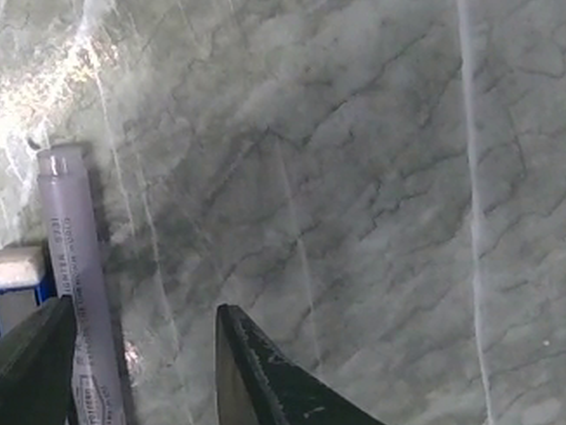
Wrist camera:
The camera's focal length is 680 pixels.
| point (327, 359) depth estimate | 0.17 metres |
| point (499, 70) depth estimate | 0.16 metres |
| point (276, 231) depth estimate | 0.16 metres |
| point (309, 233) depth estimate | 0.16 metres |
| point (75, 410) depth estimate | 0.16 metres |
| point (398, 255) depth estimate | 0.17 metres |
